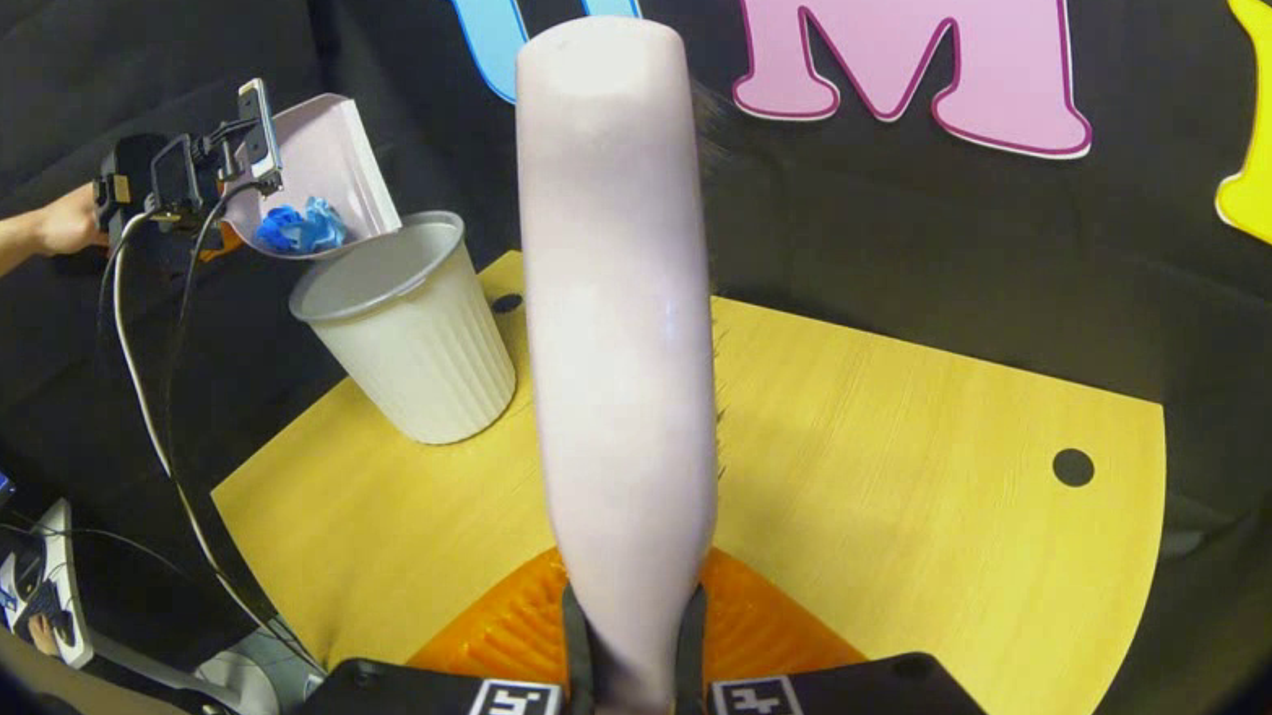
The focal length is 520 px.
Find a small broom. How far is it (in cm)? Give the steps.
Position in the image: (614, 346)
Edge pixels: (540, 446), (715, 431)
Size in pixels = sqrt((715 - 540)^2 + (446 - 431)^2) = 176 px
Actual size ≈ 3.5 cm
Depth = focal length * actual size / size in pixels = 520 * 3.5 / 176 = 10.3 cm
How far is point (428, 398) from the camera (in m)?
0.508
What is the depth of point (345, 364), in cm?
48.6
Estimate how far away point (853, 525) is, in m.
0.381
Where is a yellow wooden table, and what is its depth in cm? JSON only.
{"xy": [907, 541], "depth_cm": 35.3}
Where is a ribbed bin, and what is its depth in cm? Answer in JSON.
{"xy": [411, 330], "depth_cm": 46.2}
